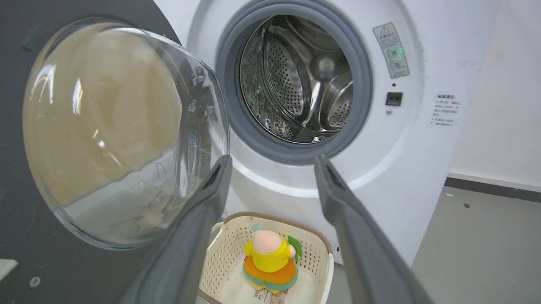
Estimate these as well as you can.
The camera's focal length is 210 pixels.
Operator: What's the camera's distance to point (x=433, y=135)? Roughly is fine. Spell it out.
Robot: thirty-one centimetres
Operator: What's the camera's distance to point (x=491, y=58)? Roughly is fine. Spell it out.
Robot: fifty-eight centimetres
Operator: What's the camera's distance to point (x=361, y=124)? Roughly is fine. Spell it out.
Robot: thirty-eight centimetres
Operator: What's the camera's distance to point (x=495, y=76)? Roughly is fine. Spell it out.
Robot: sixty centimetres
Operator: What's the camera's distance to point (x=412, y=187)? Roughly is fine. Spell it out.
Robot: thirty-seven centimetres
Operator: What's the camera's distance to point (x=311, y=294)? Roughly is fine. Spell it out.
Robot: fifty-two centimetres
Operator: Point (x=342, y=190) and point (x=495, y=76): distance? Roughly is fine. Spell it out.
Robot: eighty-eight centimetres
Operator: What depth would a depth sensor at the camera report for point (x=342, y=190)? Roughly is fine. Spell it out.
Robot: nine centimetres
